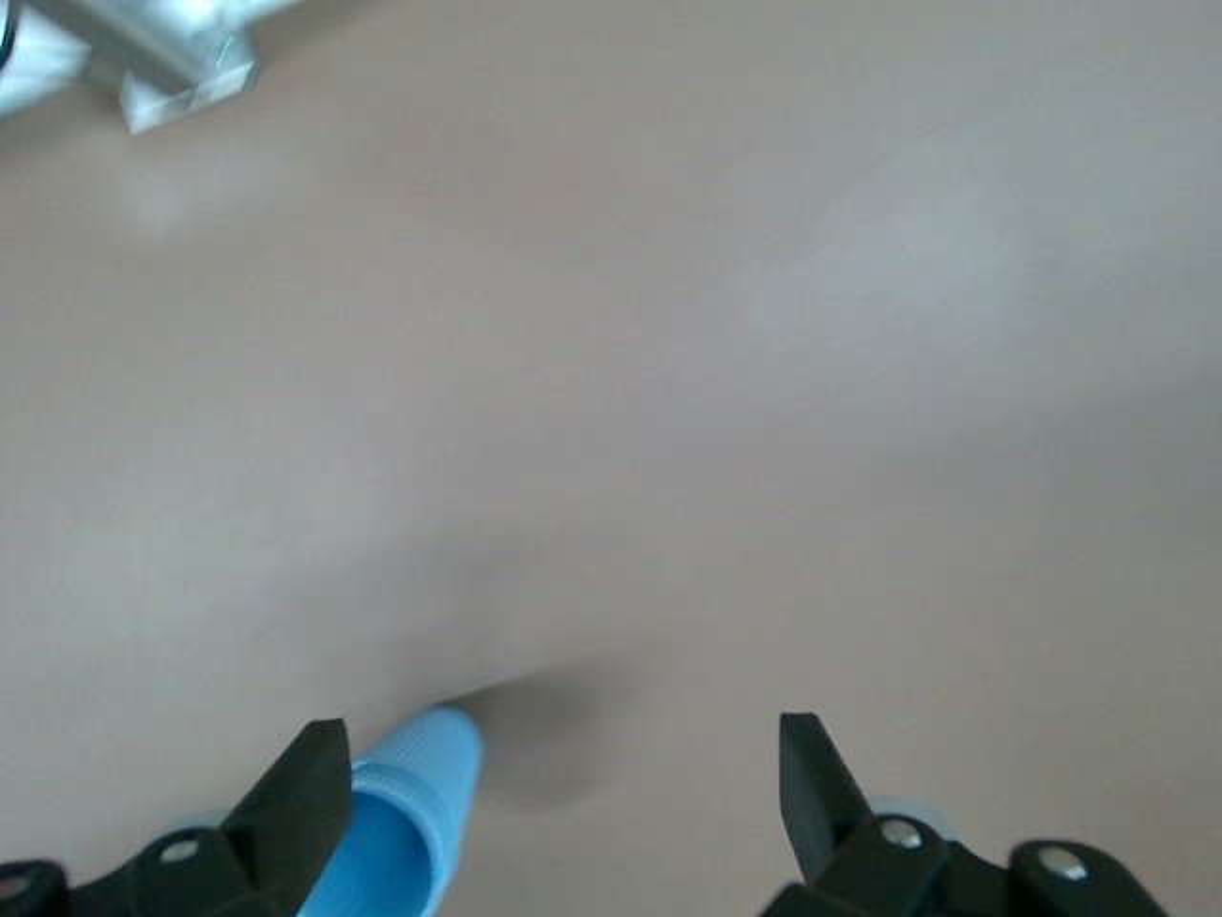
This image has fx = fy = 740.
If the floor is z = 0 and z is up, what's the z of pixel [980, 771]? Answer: 0in
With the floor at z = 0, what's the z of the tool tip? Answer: 12in
